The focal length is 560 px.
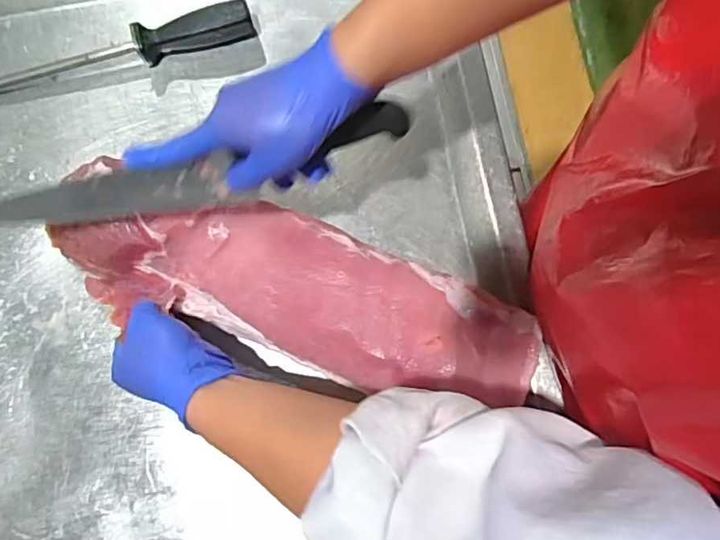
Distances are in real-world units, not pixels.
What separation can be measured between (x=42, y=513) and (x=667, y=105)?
57.9 centimetres

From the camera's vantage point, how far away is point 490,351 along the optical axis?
1.564 ft

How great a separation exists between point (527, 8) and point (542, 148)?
1.180 meters

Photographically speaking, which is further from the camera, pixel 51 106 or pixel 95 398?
pixel 51 106

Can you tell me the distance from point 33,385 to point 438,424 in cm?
41.7

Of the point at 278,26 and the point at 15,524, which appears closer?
the point at 15,524

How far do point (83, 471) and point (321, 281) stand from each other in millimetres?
288

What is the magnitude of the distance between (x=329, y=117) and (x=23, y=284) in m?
0.376

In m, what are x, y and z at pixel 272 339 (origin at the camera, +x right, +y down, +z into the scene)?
(-0.078, 0.062, 0.496)

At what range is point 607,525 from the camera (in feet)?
0.711

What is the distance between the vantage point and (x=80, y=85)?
588 mm

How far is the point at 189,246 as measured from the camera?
1.639 ft

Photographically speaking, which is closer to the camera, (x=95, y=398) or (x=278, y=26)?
(x=95, y=398)

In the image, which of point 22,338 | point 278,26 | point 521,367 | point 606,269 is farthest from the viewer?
point 278,26

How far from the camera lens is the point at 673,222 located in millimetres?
263

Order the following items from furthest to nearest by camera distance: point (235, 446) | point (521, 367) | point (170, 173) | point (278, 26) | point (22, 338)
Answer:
point (278, 26) → point (22, 338) → point (521, 367) → point (170, 173) → point (235, 446)

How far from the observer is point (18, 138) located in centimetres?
57.6

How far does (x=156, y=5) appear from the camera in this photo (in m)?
0.612

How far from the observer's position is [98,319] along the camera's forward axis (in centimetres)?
54.1

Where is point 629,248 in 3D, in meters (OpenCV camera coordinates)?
(0.136, -0.011, 0.291)

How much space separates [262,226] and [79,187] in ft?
0.490

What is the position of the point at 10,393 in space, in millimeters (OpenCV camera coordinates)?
(-337, 119, 527)

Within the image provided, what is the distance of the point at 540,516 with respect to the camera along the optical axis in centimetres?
23.6
